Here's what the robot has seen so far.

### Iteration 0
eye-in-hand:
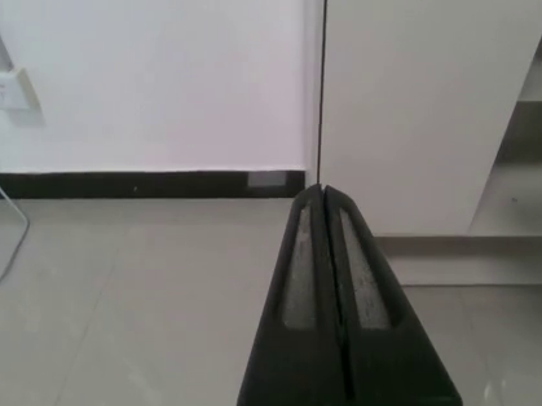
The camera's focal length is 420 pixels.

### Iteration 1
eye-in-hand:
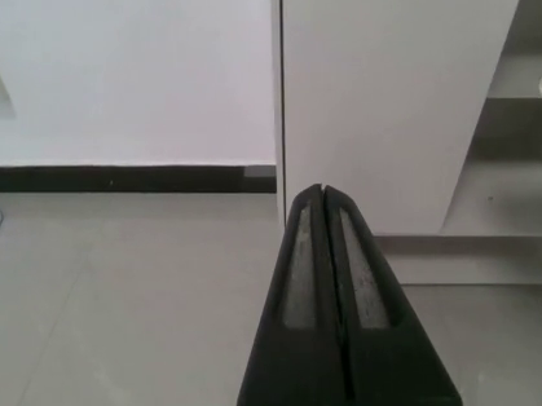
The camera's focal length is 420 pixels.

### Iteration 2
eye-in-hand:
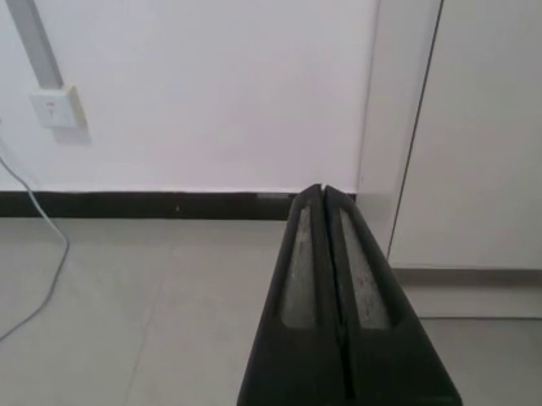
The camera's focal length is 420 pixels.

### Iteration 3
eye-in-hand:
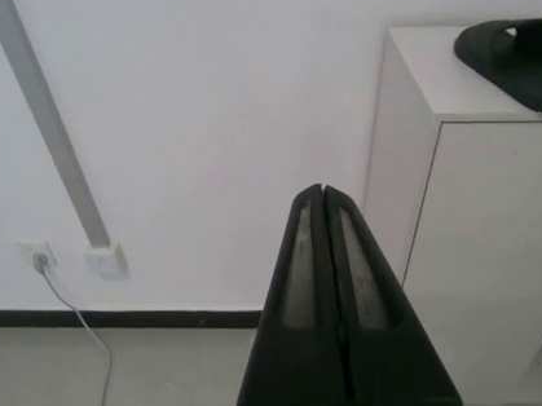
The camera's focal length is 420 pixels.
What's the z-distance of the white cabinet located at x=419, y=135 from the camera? 0.414 metres
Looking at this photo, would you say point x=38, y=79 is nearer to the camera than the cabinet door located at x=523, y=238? No
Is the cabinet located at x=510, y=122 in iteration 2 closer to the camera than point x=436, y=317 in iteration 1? Yes
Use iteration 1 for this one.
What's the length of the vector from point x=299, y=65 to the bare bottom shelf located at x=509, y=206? 0.399 metres
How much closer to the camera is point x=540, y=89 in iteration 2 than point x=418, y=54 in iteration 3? 0.062 metres
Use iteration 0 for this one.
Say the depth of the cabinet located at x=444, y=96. 0.470 metres
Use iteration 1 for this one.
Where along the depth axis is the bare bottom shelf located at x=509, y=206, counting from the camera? 0.615 metres
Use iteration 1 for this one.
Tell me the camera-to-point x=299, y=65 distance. 0.436 metres
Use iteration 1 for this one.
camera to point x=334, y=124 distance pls 0.481 metres
